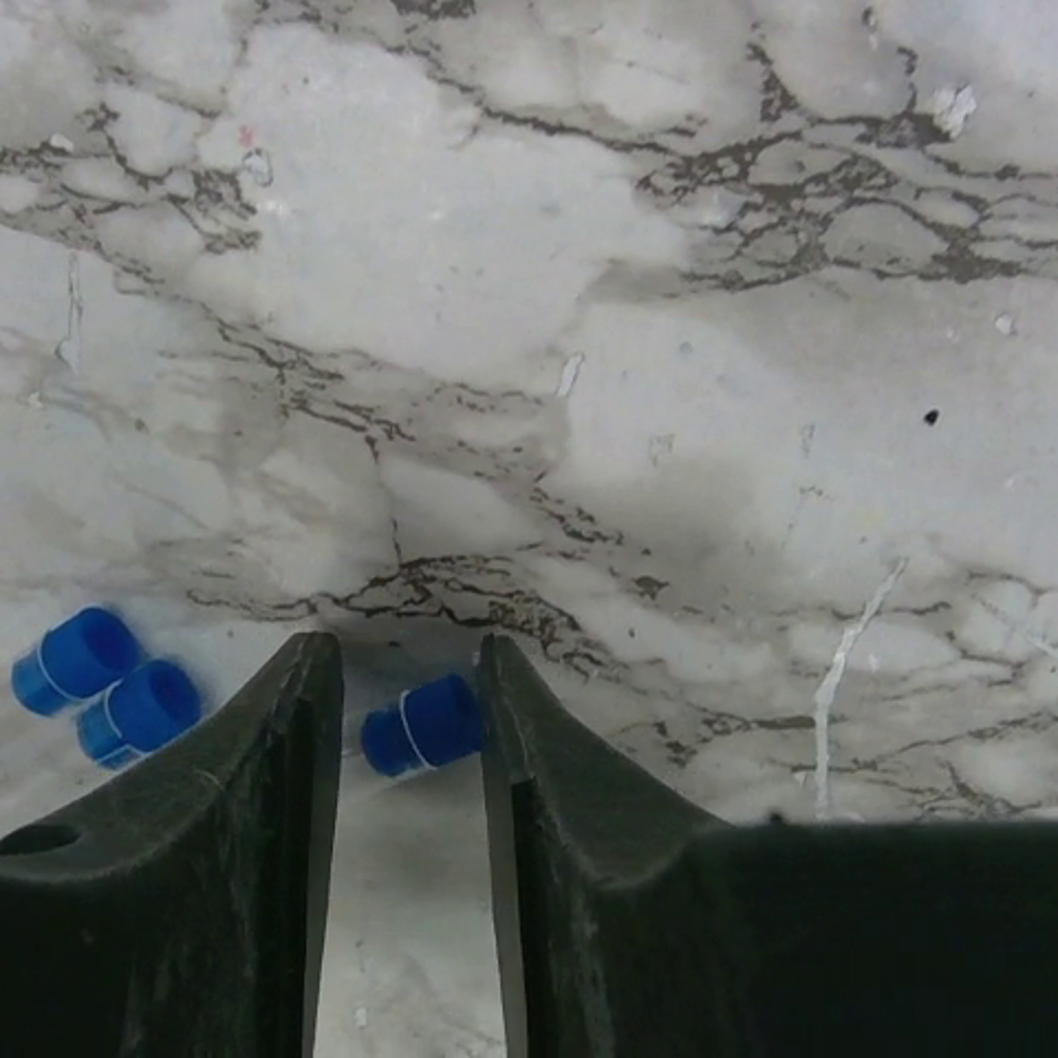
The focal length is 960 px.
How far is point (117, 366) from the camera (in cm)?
14.4
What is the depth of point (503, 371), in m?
0.138
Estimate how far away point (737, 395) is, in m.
0.136
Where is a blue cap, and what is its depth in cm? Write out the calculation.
Location: (82, 655)
Opposite edges: (17, 700), (127, 627)
Span in pixels = √((127 - 17)² + (700 - 627)²) = 132 px
Physical span ≈ 2.0 cm
Distance from the camera = focal length × physical span / span in pixels = 960 × 2.0 / 132 = 14.5 cm
